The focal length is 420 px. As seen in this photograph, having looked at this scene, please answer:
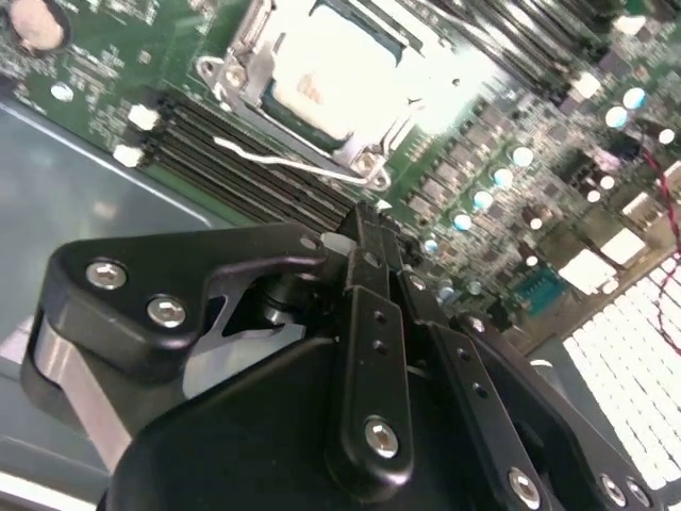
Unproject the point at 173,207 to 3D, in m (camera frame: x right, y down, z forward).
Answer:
(-0.082, -0.023, 0.209)

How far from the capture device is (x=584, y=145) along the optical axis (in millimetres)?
196

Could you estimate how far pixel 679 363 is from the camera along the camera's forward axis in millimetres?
160

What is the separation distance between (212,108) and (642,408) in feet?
0.723

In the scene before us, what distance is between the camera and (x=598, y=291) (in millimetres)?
203

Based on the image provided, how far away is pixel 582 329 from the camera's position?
20.6cm

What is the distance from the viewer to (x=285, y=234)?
109mm

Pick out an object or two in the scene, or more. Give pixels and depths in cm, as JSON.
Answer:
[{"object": "cpu", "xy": [331, 75], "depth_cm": 17.7}]

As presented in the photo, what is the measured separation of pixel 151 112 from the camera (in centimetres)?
17.9

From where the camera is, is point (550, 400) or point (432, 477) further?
point (550, 400)

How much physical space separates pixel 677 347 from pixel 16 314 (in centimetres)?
36.5

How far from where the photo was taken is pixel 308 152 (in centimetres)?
20.1

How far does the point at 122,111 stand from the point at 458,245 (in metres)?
0.178

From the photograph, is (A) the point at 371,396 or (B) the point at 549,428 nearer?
(A) the point at 371,396

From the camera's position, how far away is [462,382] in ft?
0.270

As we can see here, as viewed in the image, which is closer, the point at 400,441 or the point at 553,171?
the point at 400,441

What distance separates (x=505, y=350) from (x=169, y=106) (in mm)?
163

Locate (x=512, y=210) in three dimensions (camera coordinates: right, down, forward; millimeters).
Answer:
(88, -22, 214)
